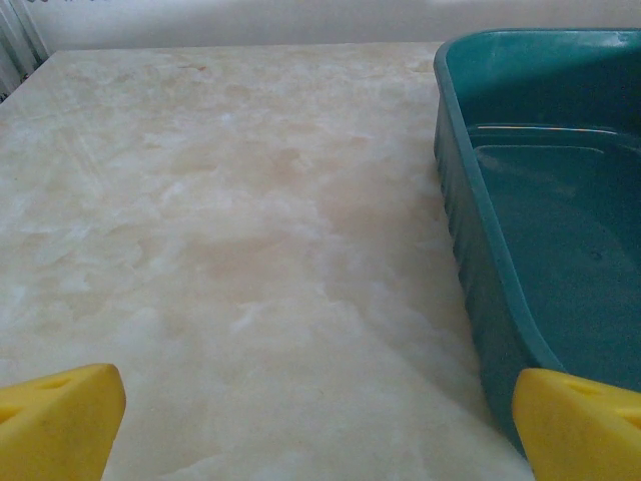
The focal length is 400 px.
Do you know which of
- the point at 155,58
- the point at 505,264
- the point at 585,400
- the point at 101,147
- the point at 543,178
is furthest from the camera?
the point at 155,58

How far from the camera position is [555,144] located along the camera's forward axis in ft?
0.84

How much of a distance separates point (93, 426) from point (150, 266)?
0.13 meters

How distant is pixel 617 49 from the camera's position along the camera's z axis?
0.23 m

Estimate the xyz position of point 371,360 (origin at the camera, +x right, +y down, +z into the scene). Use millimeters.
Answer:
(24, 49, 166)

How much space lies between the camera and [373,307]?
183 mm

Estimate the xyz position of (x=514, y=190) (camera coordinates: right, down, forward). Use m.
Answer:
(0.118, -0.031, 0.230)

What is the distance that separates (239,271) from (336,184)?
0.08m

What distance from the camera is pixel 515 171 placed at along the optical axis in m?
0.24

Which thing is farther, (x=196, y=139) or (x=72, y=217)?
(x=196, y=139)

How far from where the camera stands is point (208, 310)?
18.4 centimetres

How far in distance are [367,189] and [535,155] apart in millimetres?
114

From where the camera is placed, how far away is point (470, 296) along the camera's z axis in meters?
0.16

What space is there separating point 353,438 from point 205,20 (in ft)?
1.33

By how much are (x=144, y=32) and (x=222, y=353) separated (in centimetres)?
37.7

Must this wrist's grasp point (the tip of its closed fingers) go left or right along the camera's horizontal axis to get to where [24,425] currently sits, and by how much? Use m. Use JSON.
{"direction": "left", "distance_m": 0.049}

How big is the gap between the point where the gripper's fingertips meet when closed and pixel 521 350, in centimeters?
5.3

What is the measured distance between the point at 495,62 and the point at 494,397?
19.6 cm

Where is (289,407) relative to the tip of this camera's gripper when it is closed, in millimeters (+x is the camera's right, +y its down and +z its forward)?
(-10, 30, 60)

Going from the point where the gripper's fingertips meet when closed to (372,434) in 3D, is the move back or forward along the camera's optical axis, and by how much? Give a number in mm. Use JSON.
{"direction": "forward", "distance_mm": 52}

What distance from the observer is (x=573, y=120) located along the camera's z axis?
25.7cm

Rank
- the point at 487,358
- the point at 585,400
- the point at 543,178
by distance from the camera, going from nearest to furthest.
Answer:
the point at 585,400, the point at 487,358, the point at 543,178

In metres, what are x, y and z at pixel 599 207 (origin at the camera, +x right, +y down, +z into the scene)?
(0.160, -0.020, 0.219)

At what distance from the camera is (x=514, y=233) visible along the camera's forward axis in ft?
0.68

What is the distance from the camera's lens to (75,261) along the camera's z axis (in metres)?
0.21

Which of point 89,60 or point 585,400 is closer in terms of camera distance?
point 585,400

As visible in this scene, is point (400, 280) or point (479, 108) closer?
point (400, 280)
